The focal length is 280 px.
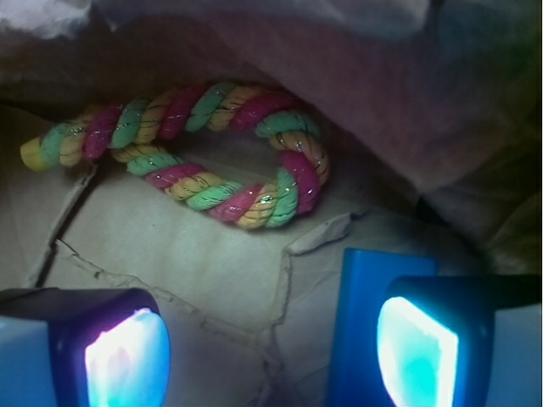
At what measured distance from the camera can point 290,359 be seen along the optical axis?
4.35 inches

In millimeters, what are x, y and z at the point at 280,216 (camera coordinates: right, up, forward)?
(9, -4, 111)

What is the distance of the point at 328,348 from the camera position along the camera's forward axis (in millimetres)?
110

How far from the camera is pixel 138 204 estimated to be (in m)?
0.127

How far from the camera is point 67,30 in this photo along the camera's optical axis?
103mm

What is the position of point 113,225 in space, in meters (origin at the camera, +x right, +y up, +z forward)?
(-0.066, -0.009, 0.126)

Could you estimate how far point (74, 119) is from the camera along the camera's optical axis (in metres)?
0.106

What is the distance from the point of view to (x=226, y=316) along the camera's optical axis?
0.116 metres

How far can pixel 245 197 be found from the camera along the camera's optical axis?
0.111m

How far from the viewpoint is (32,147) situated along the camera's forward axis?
104 mm

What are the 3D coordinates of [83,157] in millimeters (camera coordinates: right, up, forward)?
(-70, 20, 109)

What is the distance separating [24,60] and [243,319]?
0.156 meters

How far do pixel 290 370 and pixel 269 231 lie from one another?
57 mm

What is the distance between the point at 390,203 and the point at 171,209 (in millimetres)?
96

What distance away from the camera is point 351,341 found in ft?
0.321

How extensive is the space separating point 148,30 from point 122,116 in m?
0.033

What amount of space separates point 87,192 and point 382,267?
0.133 m

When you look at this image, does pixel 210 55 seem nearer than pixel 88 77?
Yes

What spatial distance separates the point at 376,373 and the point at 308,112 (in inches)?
3.92
